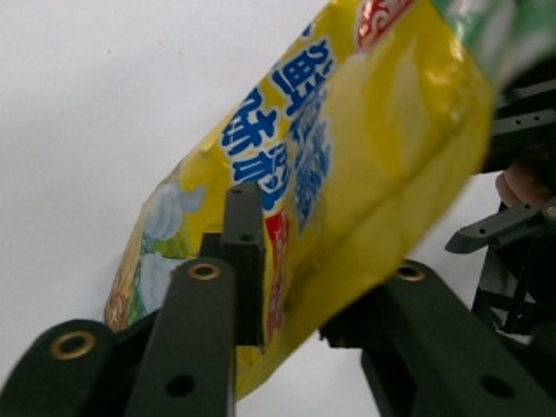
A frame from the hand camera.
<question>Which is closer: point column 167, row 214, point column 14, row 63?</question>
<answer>Point column 167, row 214.</answer>
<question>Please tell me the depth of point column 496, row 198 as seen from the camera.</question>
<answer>498 mm.</answer>
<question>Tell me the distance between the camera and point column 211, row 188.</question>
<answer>123 mm.</answer>
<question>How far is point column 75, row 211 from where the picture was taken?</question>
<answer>200 mm.</answer>
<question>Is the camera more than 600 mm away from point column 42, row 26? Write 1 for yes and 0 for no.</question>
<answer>0</answer>
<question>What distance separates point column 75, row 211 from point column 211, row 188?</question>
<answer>119 mm.</answer>
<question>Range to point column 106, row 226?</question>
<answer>206 mm.</answer>
